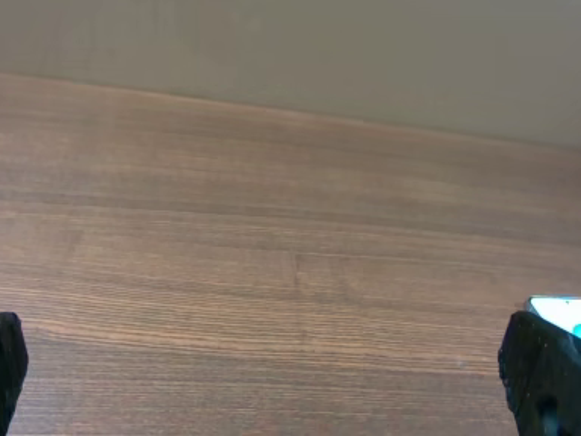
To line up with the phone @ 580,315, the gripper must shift right.
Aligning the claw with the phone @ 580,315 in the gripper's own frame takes 237 mm right and 193 mm down.
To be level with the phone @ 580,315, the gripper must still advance 210 mm.
